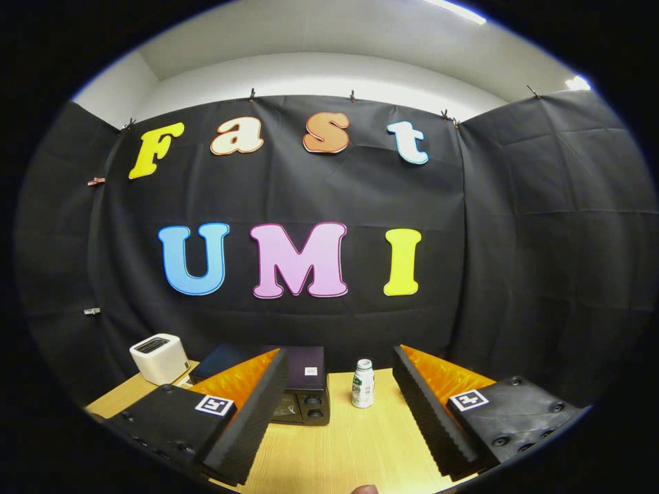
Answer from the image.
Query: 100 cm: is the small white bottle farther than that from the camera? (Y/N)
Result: N
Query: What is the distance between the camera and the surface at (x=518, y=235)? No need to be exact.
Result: around 68 cm
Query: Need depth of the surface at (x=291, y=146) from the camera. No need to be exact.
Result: around 91 cm
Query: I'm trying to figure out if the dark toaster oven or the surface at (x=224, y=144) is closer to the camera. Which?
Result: the dark toaster oven
